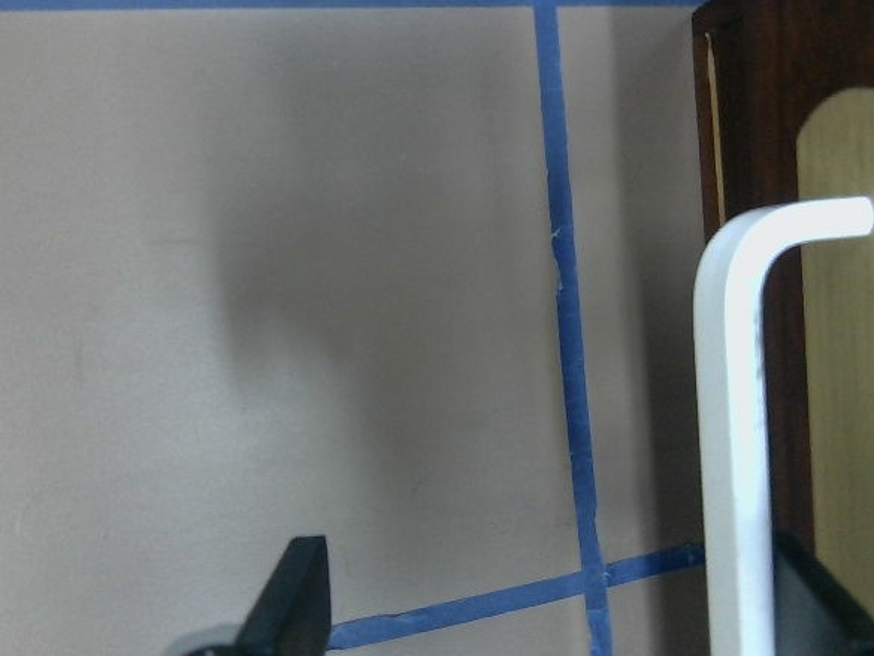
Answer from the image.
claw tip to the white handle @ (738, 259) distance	8 cm
